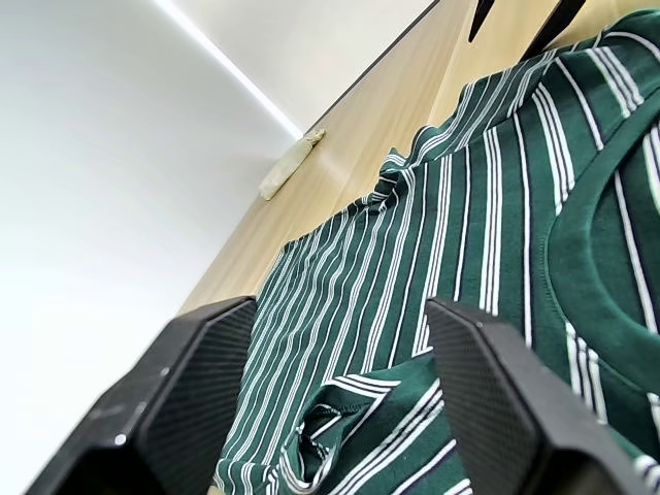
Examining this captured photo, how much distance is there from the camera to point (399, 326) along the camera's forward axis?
0.199 metres

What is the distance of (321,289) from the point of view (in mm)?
320

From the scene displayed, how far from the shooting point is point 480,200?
0.204 meters

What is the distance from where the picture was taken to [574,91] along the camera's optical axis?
0.189m

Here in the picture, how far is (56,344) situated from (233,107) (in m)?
0.714

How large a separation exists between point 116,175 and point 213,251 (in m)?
0.259

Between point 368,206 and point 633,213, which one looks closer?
point 633,213

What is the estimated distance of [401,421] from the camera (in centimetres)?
14.7

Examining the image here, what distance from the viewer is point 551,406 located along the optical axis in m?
0.053

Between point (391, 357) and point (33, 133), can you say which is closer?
point (391, 357)

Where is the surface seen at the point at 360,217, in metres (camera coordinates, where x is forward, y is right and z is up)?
(0.344, 0.029, 0.056)

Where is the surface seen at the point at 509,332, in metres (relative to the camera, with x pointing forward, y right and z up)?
(0.069, 0.039, -0.014)

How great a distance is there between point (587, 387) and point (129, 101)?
961mm

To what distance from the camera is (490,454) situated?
0.062 metres

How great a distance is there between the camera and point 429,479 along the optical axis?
12.8 centimetres

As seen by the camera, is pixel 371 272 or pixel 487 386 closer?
pixel 487 386

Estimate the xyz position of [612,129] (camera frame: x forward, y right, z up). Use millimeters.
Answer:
(160, 143, 72)

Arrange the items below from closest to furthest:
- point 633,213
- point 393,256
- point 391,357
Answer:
point 633,213, point 391,357, point 393,256

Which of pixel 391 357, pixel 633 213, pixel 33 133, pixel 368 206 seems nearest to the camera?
pixel 633 213

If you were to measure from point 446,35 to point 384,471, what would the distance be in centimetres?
62.4

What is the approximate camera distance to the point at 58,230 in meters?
0.595

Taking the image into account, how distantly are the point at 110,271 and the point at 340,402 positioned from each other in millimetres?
651

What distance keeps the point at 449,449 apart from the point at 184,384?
0.376 ft
